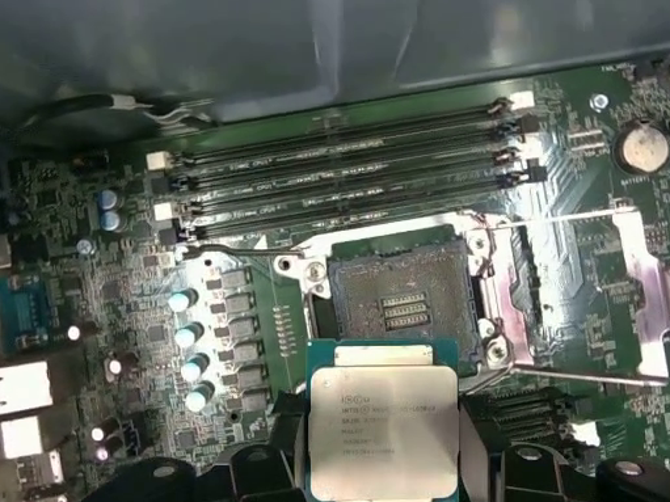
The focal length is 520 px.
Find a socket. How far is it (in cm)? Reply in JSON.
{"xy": [400, 303], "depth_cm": 22.0}
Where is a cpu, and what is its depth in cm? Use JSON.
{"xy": [383, 435], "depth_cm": 14.3}
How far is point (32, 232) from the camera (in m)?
0.220
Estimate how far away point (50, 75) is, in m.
0.146
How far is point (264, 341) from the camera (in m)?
0.222
